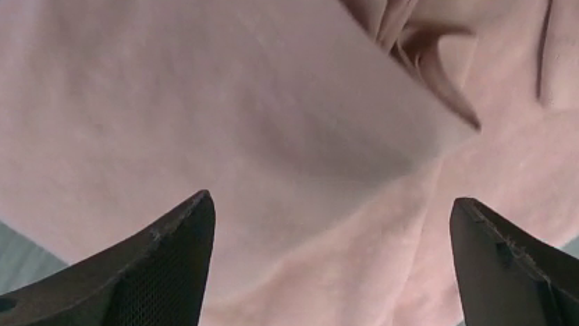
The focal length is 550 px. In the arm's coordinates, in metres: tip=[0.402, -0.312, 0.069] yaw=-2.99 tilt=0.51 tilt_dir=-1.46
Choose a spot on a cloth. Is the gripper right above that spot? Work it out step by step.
Cloth: pixel (343, 17)
Going straight down, the gripper lands at: (335, 174)
Offset right in the picture ~ 0.001 m
Offset up in the picture ~ 0.048 m
Picture right, in the arm's axes = (cos(yaw), sin(yaw)) = (cos(-2.99), sin(-2.99)) = (-0.989, -0.151)
Picture up, in the arm's axes = (-sin(yaw), cos(yaw)) = (0.151, -0.989)
Move = offset right * picture right + offset up * picture up = 0.001 * (-0.989, -0.151) + 0.048 * (0.151, -0.989) = (0.006, -0.048) m
Goal = tip + move = (0.402, -0.312) + (0.006, -0.048) = (0.408, -0.360) m
Distance to move = sqrt(0.006**2 + (-0.048)**2) = 0.048 m
Lined up (within 0.02 m)? 0.048 >= 0.02, so no
